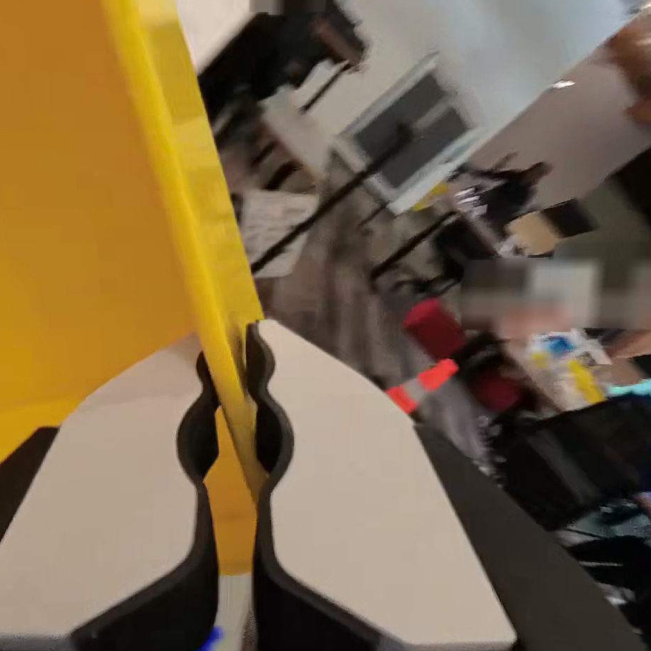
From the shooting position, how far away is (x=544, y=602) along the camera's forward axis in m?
0.070

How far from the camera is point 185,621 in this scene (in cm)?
6.6

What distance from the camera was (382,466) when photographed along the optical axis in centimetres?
8.8

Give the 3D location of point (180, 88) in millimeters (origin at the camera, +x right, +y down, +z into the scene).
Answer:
(-30, -48, 117)

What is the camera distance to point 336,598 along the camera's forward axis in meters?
0.066

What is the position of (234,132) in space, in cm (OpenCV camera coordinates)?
(-29.8, -59.9, 180.3)

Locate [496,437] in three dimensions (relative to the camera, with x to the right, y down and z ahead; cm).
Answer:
(80.8, 55.4, 290.0)

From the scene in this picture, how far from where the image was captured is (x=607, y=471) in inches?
103.37

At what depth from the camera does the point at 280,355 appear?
0.370 ft

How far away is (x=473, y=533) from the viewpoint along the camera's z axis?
78 mm

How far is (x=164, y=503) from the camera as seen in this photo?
0.076 metres

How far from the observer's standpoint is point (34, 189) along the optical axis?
0.596 feet
